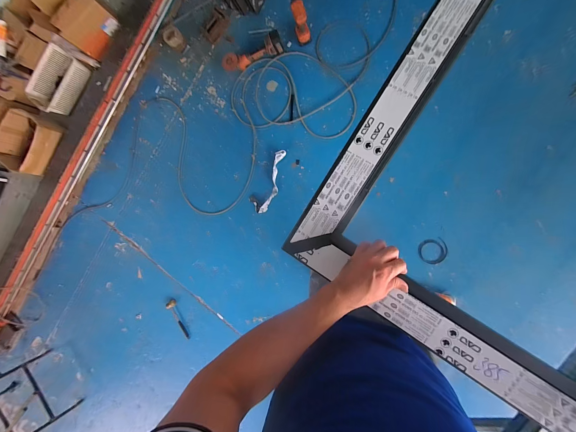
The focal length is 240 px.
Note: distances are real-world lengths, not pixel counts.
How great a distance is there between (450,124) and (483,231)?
0.59 metres

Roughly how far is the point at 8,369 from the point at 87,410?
607mm

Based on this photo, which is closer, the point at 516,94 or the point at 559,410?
the point at 559,410

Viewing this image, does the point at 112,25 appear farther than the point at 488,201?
Yes

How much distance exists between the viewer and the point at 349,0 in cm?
139.3

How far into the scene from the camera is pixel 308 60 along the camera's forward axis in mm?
1416

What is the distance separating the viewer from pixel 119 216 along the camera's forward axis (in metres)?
1.69

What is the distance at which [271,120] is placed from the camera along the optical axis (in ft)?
4.82

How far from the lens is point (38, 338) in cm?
183.7

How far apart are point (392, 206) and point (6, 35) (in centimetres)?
265.0

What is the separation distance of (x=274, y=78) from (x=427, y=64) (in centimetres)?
118.5

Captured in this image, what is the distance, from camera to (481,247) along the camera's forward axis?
4.286ft

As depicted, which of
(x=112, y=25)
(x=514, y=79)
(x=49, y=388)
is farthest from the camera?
(x=49, y=388)

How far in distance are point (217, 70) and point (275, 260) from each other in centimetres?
125.0

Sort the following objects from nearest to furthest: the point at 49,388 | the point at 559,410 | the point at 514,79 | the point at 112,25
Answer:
1. the point at 559,410
2. the point at 514,79
3. the point at 112,25
4. the point at 49,388

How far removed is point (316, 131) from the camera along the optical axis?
1403 millimetres

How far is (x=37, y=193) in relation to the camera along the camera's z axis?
1759 millimetres

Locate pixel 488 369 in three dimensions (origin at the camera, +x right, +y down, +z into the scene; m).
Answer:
(0.351, 0.269, 0.428)

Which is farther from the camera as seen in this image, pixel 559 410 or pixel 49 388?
pixel 49 388

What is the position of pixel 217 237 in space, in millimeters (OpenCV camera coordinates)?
(-445, 135, 1543)

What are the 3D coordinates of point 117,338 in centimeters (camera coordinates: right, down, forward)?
(-121.0, 87.0, 173.4)

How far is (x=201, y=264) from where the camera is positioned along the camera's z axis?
1.56 metres

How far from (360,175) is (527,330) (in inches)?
57.18
